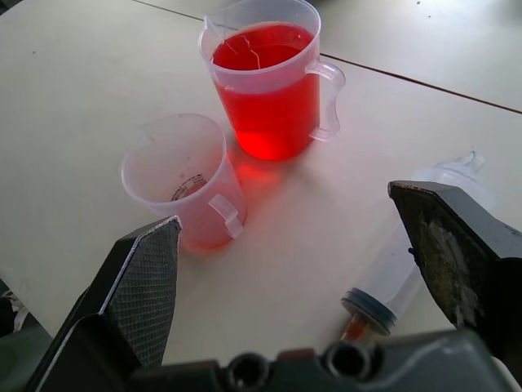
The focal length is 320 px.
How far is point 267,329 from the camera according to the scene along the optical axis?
0.722ft

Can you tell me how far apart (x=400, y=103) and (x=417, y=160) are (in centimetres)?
6.6

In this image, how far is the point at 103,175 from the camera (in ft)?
1.061

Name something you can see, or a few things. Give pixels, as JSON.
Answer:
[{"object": "barrel", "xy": [392, 279]}]

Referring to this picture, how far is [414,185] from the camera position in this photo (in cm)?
9.1

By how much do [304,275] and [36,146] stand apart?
12.81 inches

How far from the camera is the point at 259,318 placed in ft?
0.736

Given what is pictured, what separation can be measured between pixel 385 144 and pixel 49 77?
420mm

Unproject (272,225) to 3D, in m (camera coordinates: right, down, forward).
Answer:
(0.012, 0.024, 0.258)

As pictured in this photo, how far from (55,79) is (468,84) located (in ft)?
1.556

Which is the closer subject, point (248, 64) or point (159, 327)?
point (159, 327)

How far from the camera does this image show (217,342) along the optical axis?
0.220 meters

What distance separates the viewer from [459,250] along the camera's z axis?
6.8 cm

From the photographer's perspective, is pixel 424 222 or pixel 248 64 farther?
pixel 248 64

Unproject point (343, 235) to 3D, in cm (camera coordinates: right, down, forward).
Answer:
(6.7, 3.0, 24.7)

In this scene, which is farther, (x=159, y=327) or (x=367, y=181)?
(x=367, y=181)

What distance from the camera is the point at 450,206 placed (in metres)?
0.071

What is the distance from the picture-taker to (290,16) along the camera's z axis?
24.6cm
